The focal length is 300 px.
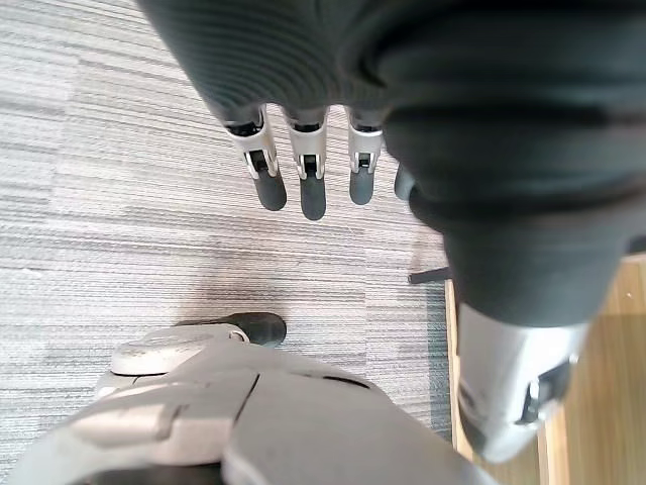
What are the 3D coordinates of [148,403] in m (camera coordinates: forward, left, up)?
(0.087, 0.052, -0.043)

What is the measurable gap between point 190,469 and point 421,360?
0.605 meters

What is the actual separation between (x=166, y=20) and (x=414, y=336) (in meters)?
0.630

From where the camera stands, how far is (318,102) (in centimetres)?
8.1

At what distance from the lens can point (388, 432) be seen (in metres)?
0.083

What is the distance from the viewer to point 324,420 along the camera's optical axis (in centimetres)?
8.5

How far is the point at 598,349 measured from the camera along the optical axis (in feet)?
1.211

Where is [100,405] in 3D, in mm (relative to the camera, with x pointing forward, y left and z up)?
(90, 68, -46)

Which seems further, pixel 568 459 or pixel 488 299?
pixel 568 459

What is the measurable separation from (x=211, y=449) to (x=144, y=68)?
0.649 m

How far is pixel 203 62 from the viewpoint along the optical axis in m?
0.072

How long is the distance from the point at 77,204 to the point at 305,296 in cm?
38.7

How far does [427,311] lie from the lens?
633 millimetres

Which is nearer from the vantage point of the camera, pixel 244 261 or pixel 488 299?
pixel 488 299

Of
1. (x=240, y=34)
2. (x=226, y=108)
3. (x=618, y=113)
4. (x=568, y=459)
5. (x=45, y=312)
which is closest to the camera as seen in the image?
(x=618, y=113)

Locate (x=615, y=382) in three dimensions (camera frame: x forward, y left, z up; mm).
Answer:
(354, -331, -153)

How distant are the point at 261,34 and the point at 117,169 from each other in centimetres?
55.0

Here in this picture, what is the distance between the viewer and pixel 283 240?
0.562 meters

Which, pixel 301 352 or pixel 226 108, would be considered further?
pixel 301 352

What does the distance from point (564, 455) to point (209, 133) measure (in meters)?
0.693

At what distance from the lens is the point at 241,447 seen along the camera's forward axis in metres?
0.071

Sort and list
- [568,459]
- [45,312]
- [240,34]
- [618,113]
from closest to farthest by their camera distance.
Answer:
1. [618,113]
2. [240,34]
3. [568,459]
4. [45,312]

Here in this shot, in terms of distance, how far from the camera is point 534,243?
0.052 meters
